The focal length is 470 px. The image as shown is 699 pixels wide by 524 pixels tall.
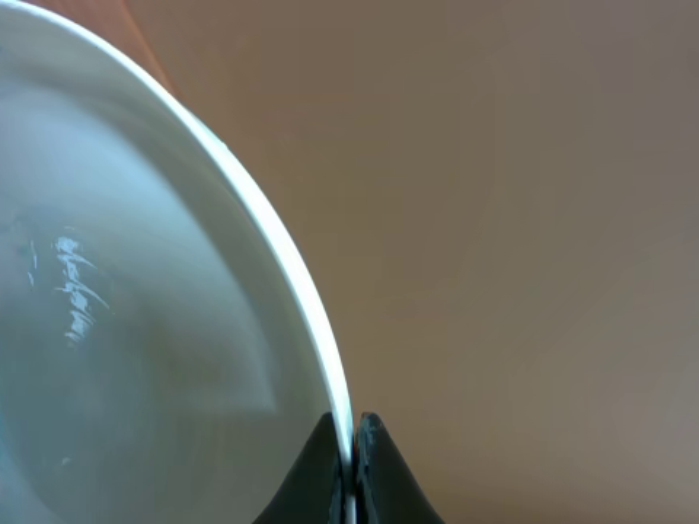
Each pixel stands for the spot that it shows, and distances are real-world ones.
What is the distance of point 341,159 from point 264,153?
0.09 metres

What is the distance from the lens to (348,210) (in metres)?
0.54

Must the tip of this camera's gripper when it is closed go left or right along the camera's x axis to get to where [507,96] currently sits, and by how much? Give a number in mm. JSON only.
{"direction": "right", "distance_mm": 149}

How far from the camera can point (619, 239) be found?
48.4 cm

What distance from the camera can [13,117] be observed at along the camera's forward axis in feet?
0.38

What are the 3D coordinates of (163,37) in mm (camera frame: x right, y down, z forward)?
(-194, -235, 490)

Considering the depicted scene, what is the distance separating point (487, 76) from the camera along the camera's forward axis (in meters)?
0.44

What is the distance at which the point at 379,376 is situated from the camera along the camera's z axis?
656mm

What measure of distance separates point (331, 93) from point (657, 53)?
29.2cm

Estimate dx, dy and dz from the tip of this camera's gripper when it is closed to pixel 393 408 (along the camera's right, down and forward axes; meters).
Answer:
(0.064, 0.176, 0.586)

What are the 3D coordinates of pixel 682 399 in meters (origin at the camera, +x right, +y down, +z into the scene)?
(0.400, 0.166, 0.563)

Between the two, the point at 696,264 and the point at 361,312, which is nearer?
the point at 696,264

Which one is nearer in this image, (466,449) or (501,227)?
(501,227)

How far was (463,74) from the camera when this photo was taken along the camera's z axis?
441 mm

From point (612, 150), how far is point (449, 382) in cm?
34.7

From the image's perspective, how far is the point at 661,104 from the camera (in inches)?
16.34

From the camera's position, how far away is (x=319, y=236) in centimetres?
56.6

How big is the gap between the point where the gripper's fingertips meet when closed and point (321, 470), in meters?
0.03

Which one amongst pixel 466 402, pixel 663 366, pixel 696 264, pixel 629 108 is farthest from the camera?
pixel 466 402

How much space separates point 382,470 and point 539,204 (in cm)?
46.8

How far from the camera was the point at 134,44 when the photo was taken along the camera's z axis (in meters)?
0.48

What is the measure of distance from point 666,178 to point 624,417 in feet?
1.04

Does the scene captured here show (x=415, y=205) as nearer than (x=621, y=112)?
No

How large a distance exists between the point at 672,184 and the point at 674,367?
23.1cm

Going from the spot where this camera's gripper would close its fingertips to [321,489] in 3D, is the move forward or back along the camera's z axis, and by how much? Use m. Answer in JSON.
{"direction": "back", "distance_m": 0.031}

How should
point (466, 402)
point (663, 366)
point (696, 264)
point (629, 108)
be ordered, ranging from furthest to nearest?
point (466, 402), point (663, 366), point (696, 264), point (629, 108)

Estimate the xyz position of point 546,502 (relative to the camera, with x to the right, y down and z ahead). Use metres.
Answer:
(0.298, 0.364, 0.708)
